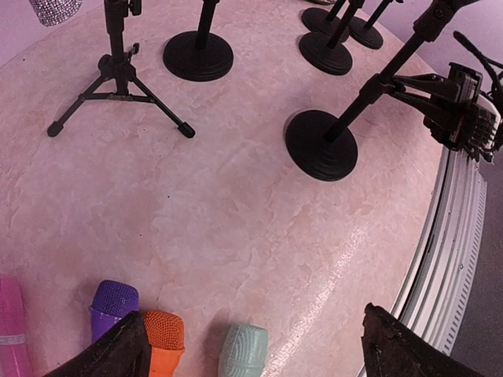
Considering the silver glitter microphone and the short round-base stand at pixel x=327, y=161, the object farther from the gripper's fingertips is the short round-base stand.
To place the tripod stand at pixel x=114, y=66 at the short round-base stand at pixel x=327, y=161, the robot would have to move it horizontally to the right in the image.
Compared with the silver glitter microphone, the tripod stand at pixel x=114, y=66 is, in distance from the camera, farther.
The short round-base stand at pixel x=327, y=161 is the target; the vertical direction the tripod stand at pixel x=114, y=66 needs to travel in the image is down.
